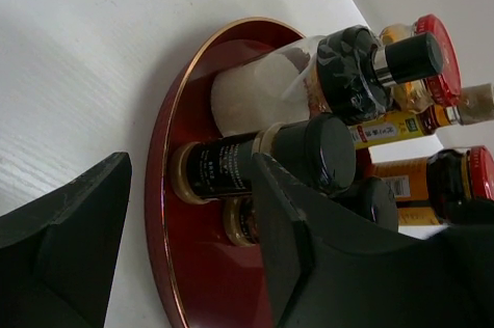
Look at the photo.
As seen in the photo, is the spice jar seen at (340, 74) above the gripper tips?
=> yes
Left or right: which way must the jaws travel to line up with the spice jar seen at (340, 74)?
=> right
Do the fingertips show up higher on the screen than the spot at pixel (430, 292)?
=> yes
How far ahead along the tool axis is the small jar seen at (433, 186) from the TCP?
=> 78 millimetres
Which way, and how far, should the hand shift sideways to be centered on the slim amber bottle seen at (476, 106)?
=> right 207 millimetres
